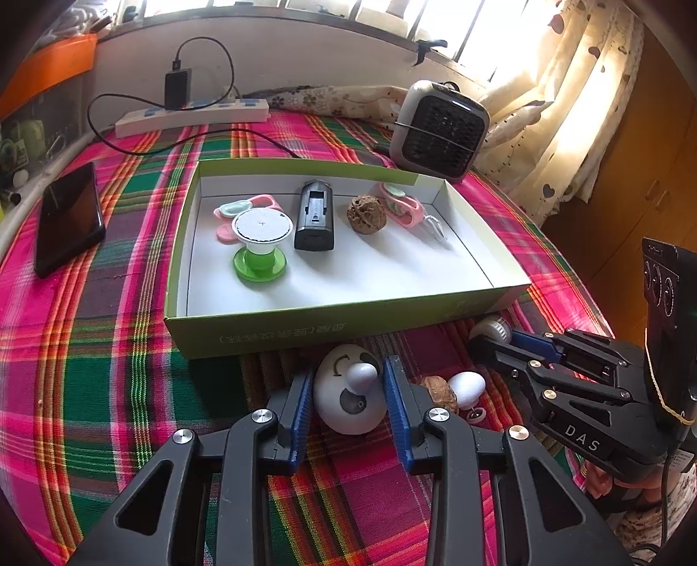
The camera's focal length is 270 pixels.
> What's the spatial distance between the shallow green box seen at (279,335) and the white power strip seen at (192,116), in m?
0.381 meters.
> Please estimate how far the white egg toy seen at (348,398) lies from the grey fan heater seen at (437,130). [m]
0.325 meters.
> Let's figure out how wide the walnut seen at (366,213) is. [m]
0.027 meters.
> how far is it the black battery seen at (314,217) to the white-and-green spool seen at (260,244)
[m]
0.055 meters.
